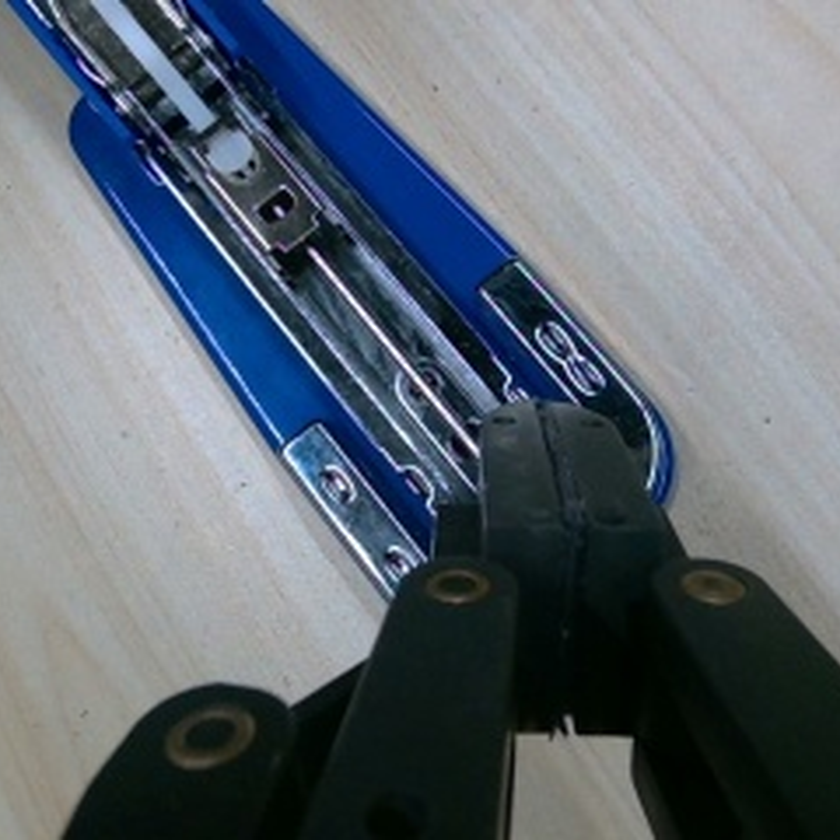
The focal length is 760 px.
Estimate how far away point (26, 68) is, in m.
0.16
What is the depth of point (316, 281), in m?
0.13
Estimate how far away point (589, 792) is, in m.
0.13
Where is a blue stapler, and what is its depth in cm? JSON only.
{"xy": [379, 323], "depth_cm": 13.2}
